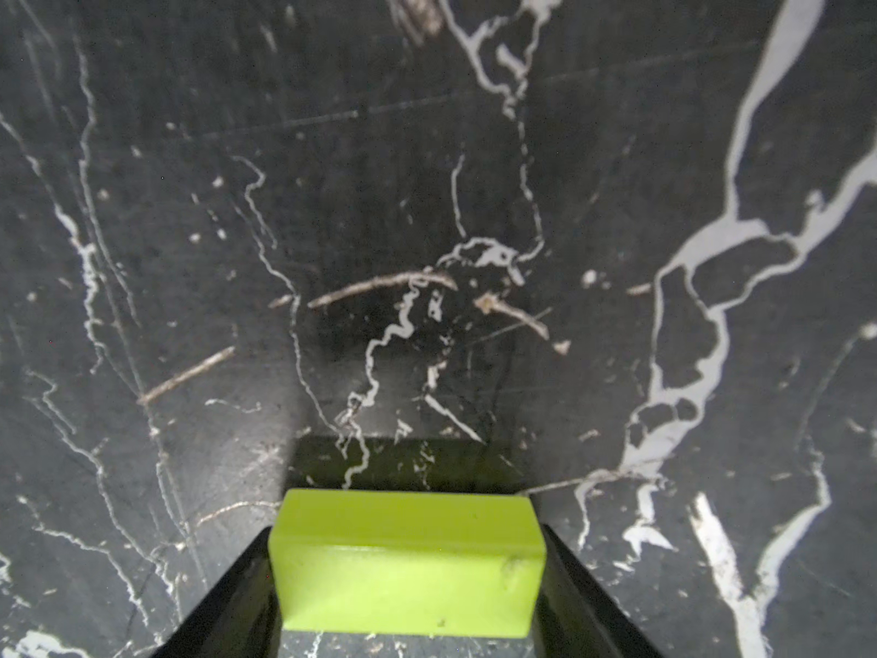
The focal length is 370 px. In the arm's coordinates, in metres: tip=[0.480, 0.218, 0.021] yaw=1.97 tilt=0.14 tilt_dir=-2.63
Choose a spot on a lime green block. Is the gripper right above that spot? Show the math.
Lime green block: at (410, 546)
Going straight down, the gripper lands at: (410, 543)
Error right in the image ≈ 0.000 m
Error up in the image ≈ 0.012 m
Image right, in the arm's axes = (cos(yaw), sin(yaw)) = (cos(1.97), sin(1.97)) = (-0.389, 0.921)
Image up, in the arm's axes = (-sin(yaw), cos(yaw)) = (-0.921, -0.389)
Move = error right · image right + error up · image up = 0.000 · (-0.389, 0.921) + 0.012 · (-0.921, -0.389) = (-0.011, -0.005) m
Target = tip + move = (0.480, 0.218) + (-0.011, -0.005) = (0.469, 0.213) m
Length of the move = √((-0.011)² + (-0.005)²) = 0.012 m
Lined up (within 0.02 m)? 0.012 < 0.02, so yes
